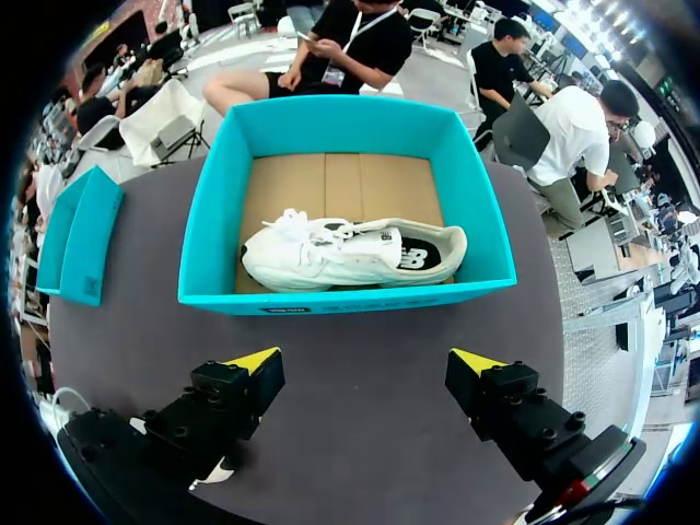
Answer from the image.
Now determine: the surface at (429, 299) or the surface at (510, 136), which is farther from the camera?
surface at (510, 136)
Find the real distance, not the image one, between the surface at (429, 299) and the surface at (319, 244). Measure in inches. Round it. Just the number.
5
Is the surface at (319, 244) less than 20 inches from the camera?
Yep
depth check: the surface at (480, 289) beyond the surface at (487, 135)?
Nope
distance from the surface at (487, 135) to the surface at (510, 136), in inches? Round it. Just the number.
13
